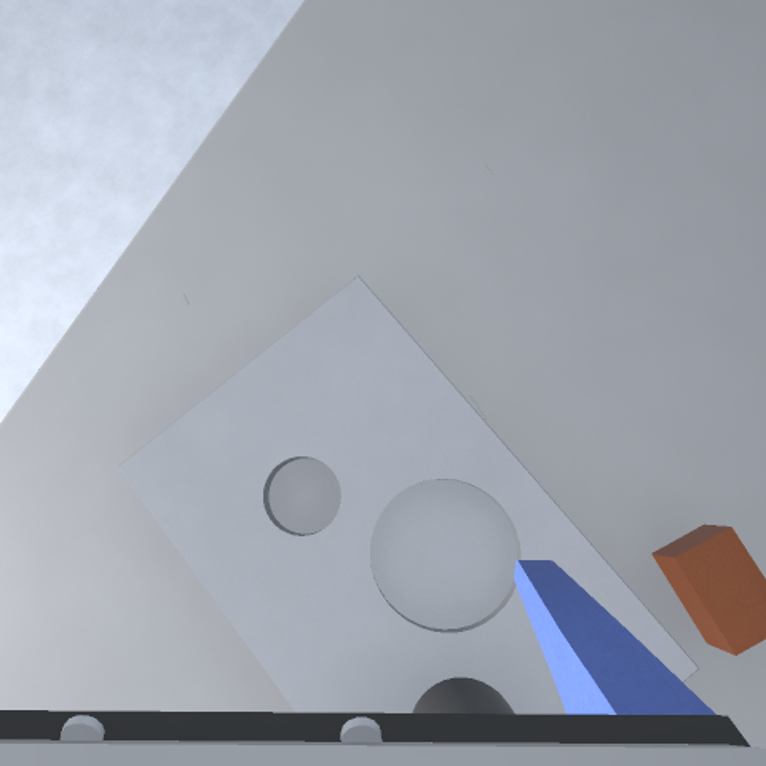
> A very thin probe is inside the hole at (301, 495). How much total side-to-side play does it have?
Roughly 2.7 cm.
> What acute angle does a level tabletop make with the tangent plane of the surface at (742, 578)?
Roughly 0 degrees.
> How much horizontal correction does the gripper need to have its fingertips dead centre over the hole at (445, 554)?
Roughly 4.9 cm.
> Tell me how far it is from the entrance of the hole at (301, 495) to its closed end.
Roughly 1.4 cm.
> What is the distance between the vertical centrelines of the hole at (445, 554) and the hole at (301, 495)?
Roughly 5.2 cm.
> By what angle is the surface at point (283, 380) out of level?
Roughly 0 degrees.
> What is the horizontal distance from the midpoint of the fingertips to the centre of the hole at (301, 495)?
Roughly 1.5 cm.
